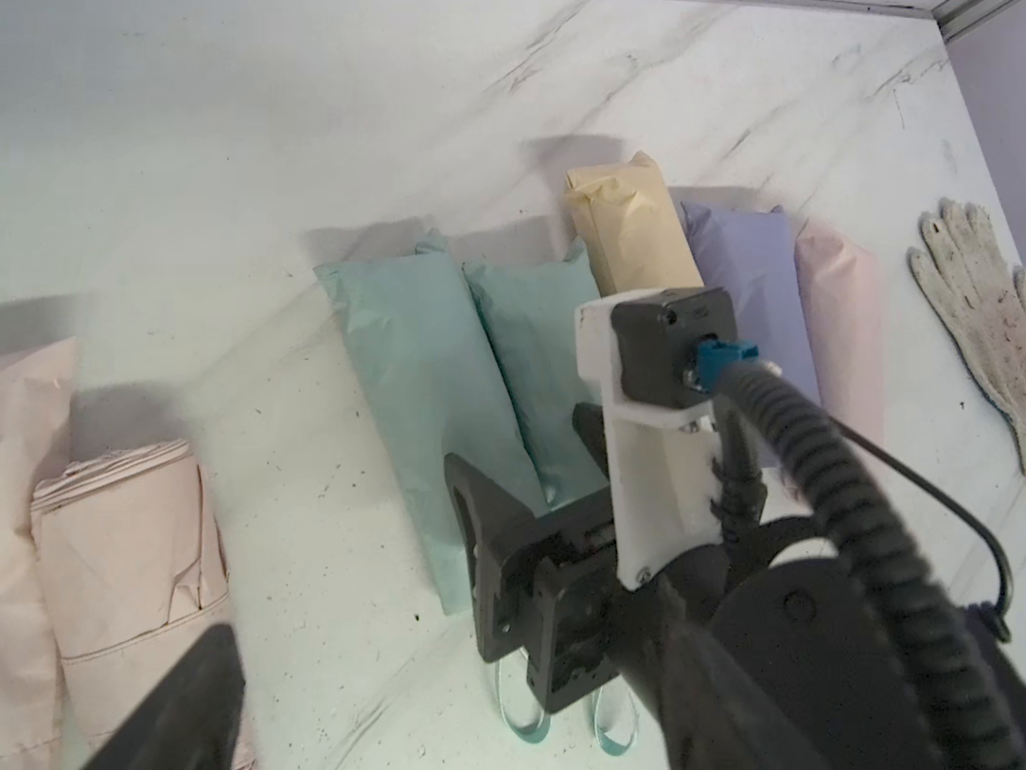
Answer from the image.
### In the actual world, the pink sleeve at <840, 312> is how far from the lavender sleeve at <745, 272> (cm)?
7.4

